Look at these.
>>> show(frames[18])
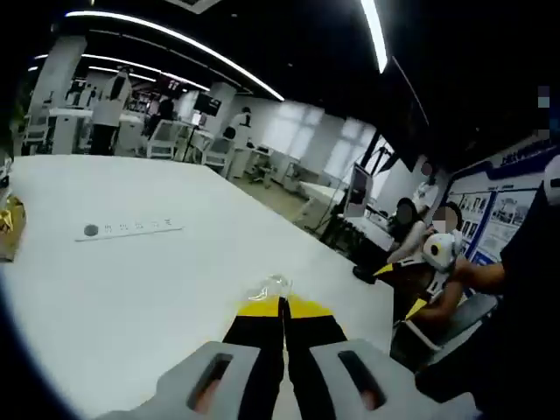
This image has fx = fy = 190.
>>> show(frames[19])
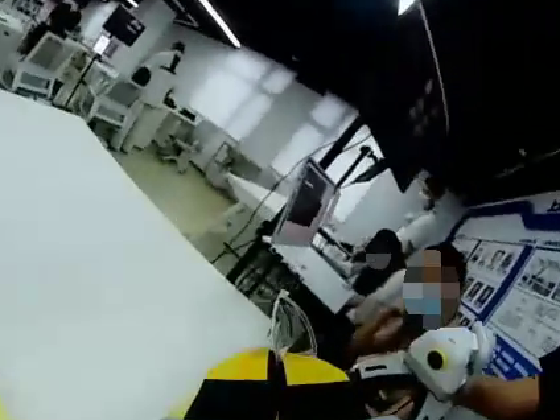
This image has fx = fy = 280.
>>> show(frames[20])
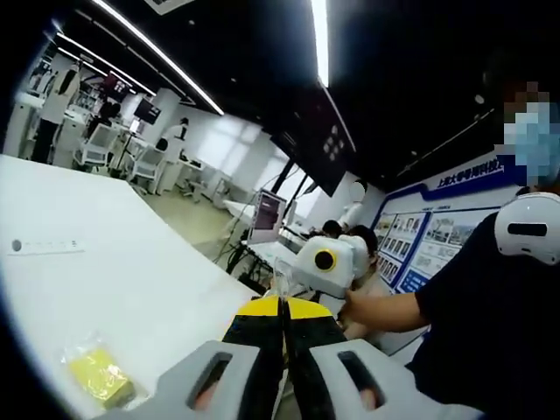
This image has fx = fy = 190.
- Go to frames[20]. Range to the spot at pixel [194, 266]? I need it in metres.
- Approx. 0.6 m.
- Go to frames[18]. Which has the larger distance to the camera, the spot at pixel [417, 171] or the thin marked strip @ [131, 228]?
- The spot at pixel [417, 171].
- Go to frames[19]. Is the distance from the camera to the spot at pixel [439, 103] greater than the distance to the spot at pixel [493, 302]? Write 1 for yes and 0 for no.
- 0
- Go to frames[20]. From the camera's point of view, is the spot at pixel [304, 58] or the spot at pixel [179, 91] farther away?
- The spot at pixel [179, 91].
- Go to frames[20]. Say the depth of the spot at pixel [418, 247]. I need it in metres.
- Approx. 1.8 m.
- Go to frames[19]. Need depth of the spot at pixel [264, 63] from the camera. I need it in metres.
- Approx. 4.8 m.
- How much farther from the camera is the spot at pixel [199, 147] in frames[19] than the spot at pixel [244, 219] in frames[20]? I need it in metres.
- 2.6 m.
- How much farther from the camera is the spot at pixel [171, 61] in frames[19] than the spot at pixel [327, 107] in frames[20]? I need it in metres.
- 2.1 m.
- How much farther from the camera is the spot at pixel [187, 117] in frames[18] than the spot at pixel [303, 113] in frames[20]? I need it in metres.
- 4.4 m.
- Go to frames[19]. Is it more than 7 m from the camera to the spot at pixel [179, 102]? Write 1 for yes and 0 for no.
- 0
